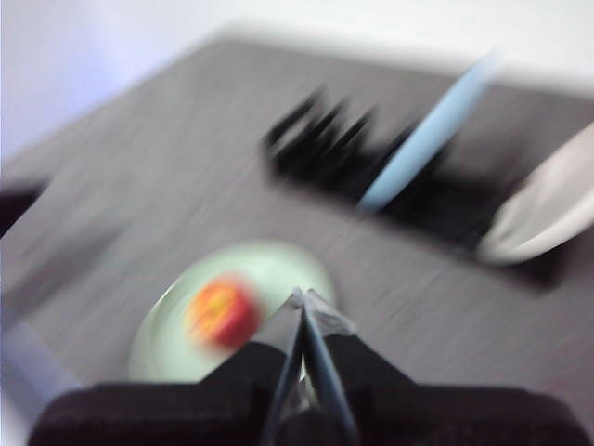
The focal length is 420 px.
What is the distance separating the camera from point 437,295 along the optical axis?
0.458 metres

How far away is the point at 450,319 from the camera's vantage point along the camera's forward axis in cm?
43.6

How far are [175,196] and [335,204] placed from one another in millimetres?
248

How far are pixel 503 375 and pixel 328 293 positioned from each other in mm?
191

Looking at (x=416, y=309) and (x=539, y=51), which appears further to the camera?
(x=539, y=51)

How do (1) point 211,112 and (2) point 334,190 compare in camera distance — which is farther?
(1) point 211,112

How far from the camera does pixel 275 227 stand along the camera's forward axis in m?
0.567

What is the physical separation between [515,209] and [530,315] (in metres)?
0.132

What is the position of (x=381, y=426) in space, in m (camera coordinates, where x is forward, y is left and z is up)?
(0.054, -0.010, -0.026)

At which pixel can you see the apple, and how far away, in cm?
(221, 311), 42.2 cm

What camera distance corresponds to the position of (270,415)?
7.5 centimetres

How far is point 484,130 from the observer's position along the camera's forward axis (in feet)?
2.137

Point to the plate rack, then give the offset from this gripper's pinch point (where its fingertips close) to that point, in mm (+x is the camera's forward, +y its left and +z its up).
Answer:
(316,149), offset (482, -17, 133)

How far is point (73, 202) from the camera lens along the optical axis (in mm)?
662

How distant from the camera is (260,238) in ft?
1.824

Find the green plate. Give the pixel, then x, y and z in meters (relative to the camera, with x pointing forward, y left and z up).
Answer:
(278, 269), at (0.511, 0.031, -0.059)

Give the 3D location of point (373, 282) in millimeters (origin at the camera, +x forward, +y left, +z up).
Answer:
(482, -80, -70)

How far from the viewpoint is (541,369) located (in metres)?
0.388

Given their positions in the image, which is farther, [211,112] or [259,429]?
[211,112]

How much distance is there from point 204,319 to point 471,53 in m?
0.661
